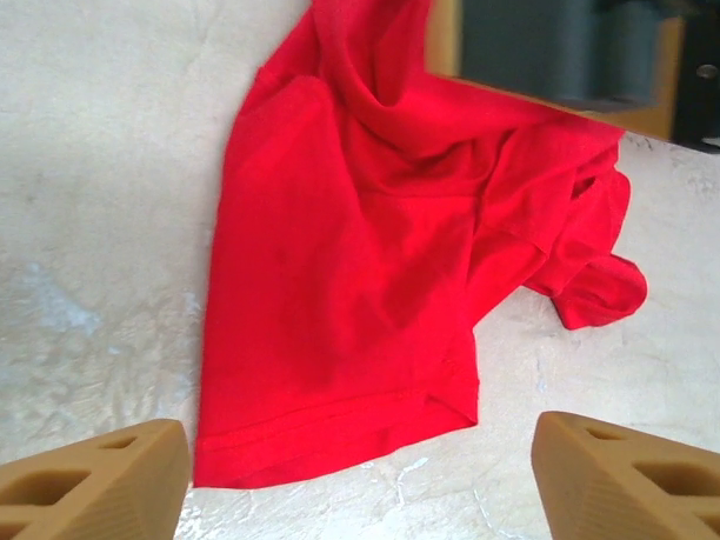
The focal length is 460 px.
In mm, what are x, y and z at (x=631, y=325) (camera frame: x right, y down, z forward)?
(194, 40, 329)

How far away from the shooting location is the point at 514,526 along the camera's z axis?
24.8 cm

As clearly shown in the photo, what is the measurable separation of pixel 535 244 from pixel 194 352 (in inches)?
6.96

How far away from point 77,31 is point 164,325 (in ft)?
0.457

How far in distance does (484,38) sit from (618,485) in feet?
0.347

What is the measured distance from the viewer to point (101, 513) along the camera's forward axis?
64 millimetres

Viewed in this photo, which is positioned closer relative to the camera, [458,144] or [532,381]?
[458,144]

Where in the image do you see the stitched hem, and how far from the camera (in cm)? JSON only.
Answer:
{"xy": [335, 431], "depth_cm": 20.6}

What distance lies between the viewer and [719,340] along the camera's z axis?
0.374m

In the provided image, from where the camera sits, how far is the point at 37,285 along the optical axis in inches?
6.89

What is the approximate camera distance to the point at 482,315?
0.822 ft

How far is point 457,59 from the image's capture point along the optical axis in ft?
0.415

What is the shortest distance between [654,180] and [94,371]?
0.422 m

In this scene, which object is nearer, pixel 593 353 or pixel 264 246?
pixel 264 246

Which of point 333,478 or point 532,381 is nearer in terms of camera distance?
point 333,478

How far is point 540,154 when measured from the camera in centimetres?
24.0

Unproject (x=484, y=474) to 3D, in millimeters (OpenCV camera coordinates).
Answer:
(67, 110, 247)

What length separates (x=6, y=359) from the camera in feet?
0.545
